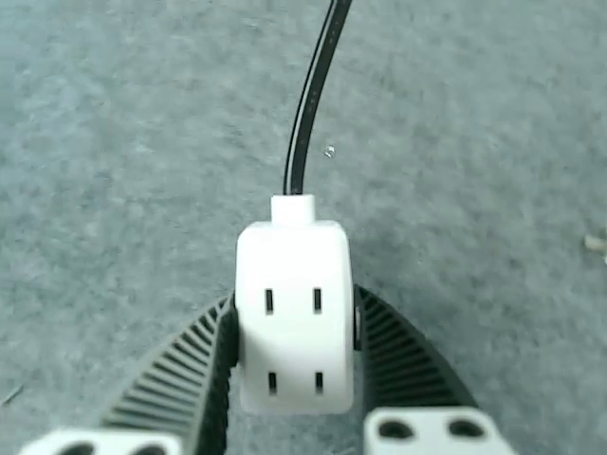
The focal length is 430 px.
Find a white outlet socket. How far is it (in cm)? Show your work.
Pixel: (292, 250)
Endpoints: (294, 195), (294, 412)
Span in the image = 412 - 195 = 217 px
Physical span ≈ 5.6 cm
Distance = focal length · physical span / span in the image = 430 · 5.6 / 217 = 11.1 cm
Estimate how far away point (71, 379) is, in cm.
17.3
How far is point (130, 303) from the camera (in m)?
0.185
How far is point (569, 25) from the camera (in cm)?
25.8
